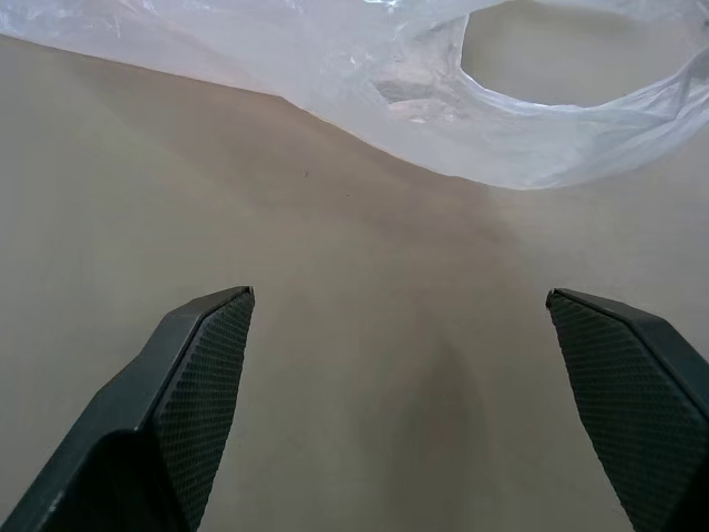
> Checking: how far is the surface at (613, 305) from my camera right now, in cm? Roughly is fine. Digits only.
8
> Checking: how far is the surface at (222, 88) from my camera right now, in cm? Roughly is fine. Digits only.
16
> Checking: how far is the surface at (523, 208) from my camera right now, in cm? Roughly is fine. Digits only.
15
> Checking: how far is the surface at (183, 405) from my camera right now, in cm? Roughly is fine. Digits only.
6
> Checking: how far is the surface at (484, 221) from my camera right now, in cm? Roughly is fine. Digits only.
15
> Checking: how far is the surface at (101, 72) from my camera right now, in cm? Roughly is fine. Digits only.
17
